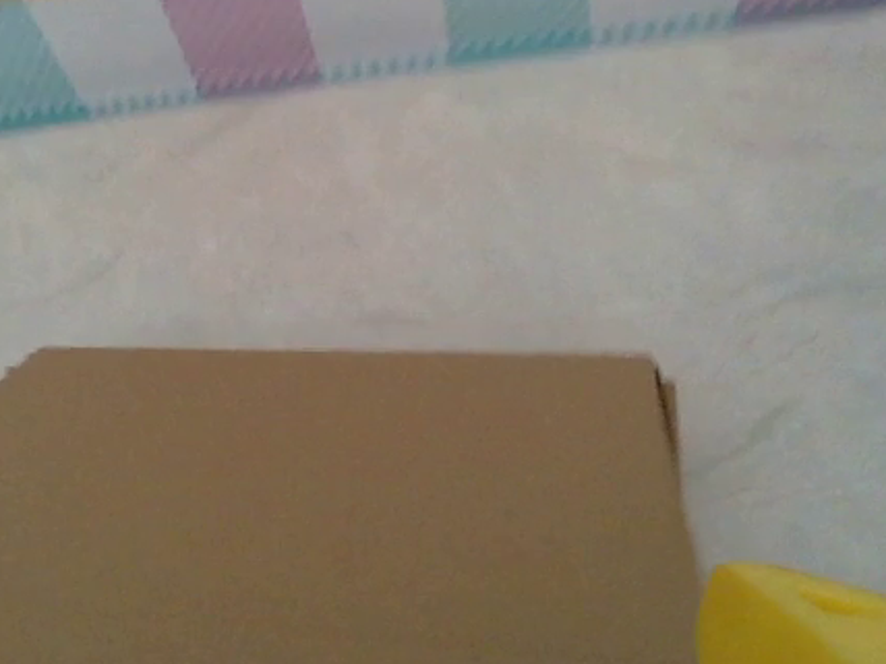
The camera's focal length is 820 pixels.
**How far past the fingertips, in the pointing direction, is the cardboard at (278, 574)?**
115 mm.

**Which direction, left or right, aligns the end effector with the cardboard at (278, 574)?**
Left.

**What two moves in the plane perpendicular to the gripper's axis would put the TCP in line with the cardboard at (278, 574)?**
Left 16 mm and down 109 mm.

